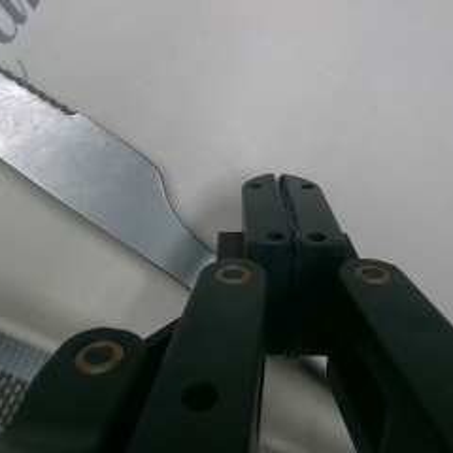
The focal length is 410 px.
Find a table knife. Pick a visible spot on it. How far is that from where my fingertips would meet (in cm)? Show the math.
Where the fingertips would meet: at (285, 234), depth ≈ 11.2 cm
Table knife: at (51, 157), depth ≈ 10.2 cm
Ahead = object depth - fingertip depth = 10.2 - 11.2 = -1.0 cm
Right of the fingertips ≈ -5.9 cm
Down from the fingertips ≈ -1.9 cm
Straight-line distance = √(ahead² + right² + down²) = √((-1.0)² + (-5.9)² + (-1.9)²) = 6.3 cm
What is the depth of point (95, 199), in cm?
10.3
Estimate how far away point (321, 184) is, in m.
0.116
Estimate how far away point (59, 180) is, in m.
0.102
